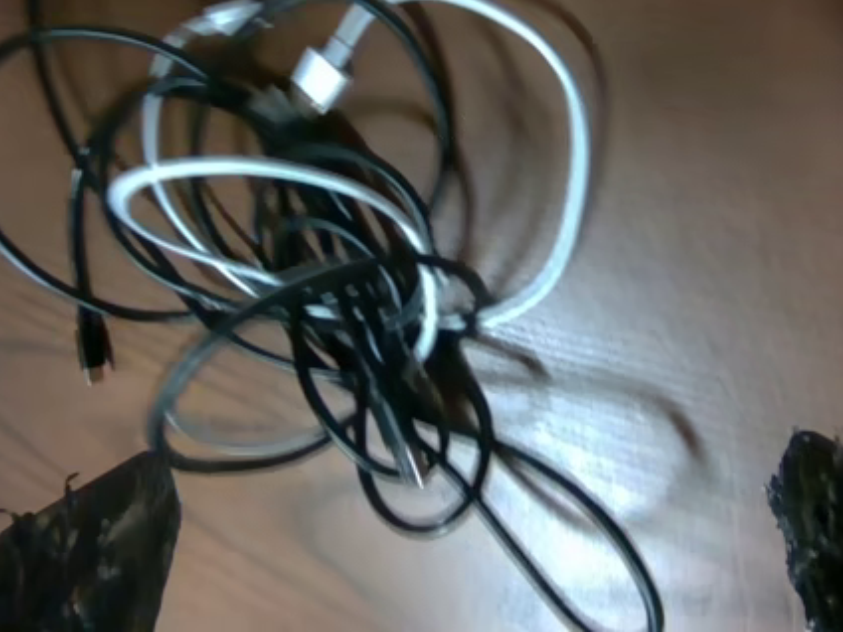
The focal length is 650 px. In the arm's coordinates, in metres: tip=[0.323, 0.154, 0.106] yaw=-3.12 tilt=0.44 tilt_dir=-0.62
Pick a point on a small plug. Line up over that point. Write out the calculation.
Small plug: at (92, 326)
Spot straight below the gripper: (592, 322)
Gap right in the picture ≈ -0.221 m
Gap up in the picture ≈ -0.023 m
Picture right, in the arm's axes = (cos(yaw), sin(yaw)) = (cos(-3.12), sin(-3.12)) = (-1.000, -0.022)
Picture up, in the arm's axes = (-sin(yaw), cos(yaw)) = (0.022, -1.000)
Move = gap right × picture right + gap up × picture up = -0.221 × (-1.000, -0.022) + (-0.023) × (0.022, -1.000) = (0.220, 0.028) m
Goal = tip + move = (0.323, 0.154) + (0.220, 0.028) = (0.543, 0.182) m
Distance to move = √(0.220² + 0.028²) = 0.222 m
Lined up already (within 0.02 m)? 0.222 ≥ 0.02, so no
